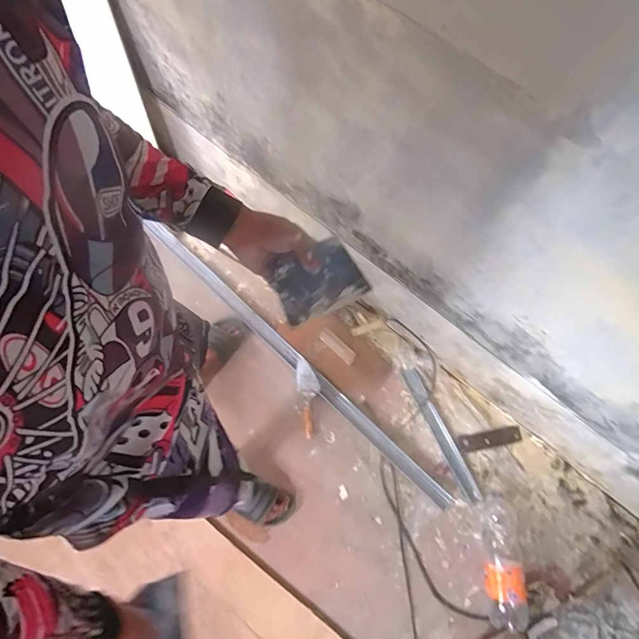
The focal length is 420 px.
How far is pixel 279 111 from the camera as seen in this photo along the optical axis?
944mm

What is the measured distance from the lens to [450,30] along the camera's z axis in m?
0.541

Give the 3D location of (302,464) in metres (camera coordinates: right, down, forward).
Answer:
(-0.052, 0.446, 1.304)

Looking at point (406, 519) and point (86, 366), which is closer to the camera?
point (86, 366)

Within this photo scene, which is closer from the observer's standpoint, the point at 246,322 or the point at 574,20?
the point at 574,20

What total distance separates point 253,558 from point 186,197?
3.600 ft

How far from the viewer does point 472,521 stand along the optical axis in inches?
49.16

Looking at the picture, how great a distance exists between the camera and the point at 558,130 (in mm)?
555

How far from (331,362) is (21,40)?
121.4 centimetres

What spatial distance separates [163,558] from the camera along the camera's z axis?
3.929ft

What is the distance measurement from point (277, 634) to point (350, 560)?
0.268 metres

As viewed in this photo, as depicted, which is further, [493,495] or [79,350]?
[493,495]

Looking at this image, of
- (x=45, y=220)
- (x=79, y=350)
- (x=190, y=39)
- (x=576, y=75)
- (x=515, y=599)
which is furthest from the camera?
(x=515, y=599)

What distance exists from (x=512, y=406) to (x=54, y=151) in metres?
1.345

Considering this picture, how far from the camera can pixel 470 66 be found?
1.844 ft

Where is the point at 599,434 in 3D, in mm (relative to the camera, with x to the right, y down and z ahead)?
(722, 296, 1089)

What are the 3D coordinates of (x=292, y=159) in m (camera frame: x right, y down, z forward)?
(-0.068, -0.402, 1.063)

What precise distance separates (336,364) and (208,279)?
0.545 meters

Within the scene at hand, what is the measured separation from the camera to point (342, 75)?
0.734 metres

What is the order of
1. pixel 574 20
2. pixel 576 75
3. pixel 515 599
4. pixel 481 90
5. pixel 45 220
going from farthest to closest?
pixel 515 599 > pixel 481 90 > pixel 576 75 > pixel 574 20 > pixel 45 220

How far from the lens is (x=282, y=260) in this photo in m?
0.586

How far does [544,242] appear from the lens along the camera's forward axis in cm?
71.6

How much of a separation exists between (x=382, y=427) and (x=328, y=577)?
45.1cm
